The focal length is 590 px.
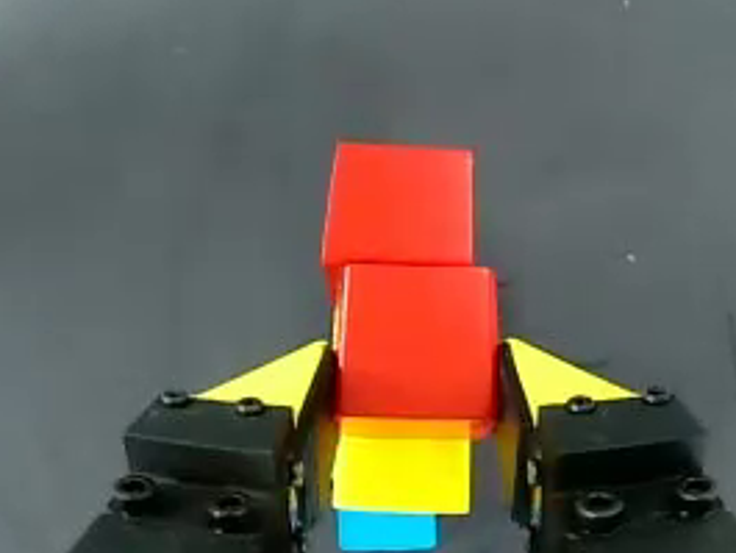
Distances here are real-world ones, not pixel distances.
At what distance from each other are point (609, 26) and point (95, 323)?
0.311m

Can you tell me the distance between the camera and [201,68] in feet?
0.963

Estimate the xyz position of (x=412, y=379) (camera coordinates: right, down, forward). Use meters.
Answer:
(0.007, 0.018, 0.102)

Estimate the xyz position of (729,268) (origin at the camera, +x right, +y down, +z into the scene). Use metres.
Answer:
(0.162, 0.004, 0.232)

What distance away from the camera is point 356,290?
10.7 centimetres

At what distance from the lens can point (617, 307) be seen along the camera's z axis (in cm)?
23.1

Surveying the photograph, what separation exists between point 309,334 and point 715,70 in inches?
10.33

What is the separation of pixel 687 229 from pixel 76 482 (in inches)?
11.31

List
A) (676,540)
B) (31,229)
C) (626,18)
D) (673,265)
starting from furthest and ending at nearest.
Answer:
1. (626,18)
2. (31,229)
3. (673,265)
4. (676,540)

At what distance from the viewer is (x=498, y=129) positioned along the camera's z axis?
0.883 feet

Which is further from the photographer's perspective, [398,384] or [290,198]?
[290,198]

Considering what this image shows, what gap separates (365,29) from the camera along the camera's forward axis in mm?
300

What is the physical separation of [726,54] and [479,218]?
0.195 m

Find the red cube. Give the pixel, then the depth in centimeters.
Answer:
[415,337], 10.5 centimeters

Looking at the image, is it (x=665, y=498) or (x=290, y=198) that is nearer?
(x=665, y=498)

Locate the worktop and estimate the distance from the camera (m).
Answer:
(698, 101), 0.269 m

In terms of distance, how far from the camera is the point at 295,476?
0.270 ft

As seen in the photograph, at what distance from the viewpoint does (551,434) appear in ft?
0.258

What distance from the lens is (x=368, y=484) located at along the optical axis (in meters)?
0.124
